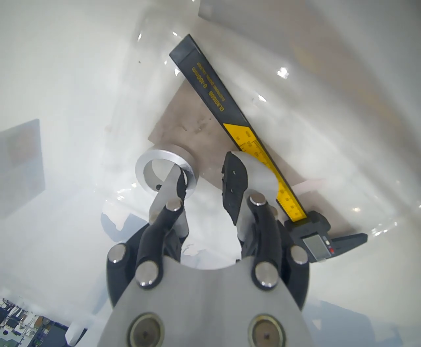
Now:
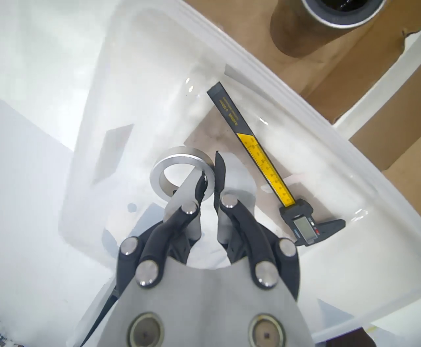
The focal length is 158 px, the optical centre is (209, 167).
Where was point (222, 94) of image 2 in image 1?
[196, 57]
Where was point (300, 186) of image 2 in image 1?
[315, 195]
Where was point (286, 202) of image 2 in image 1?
[294, 216]
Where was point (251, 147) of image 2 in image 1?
[246, 144]
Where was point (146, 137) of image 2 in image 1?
[95, 131]
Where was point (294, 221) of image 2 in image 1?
[304, 240]
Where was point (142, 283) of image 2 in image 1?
on the gripper
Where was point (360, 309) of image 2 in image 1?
[365, 309]
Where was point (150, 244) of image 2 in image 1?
on the gripper
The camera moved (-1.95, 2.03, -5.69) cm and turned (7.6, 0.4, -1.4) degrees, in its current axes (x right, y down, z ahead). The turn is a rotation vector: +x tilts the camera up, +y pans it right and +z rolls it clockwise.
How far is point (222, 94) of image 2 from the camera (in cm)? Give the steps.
In image 1: (196, 57)
Lens distortion: small
With the camera's turn undone = (196, 57) rotated by (-7.6, -0.4, 1.4) degrees = (198, 85)
Parallax in x = 198 - 222 = -24 px
Pixels from centre = 198 - 209 = -11 px
Depth = (focal length * move right - pixels from centre * move ahead) / parallax = (158 * (-1.95) - (-11) * (-5.69)) / (-24) = (-308.1 - 62.59) / (-24) = -370.69 / (-24) = 15.4 cm
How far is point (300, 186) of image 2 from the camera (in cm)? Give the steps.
In image 1: (315, 195)
Lens distortion: small
With the camera's turn undone = (315, 195) rotated by (-7.6, -0.4, 1.4) degrees = (316, 220)
Parallax in y = 220 - 186 = 34 px
Pixels from centre = 220 - 167 = 53 px
Depth = (focal length * move down - pixels from centre * move ahead) / parallax = (158 * 2.03 - 53 * (-5.69)) / 34 = (320.74 - (-301.57)) / 34 = 622.31 / 34 = 18.3 cm
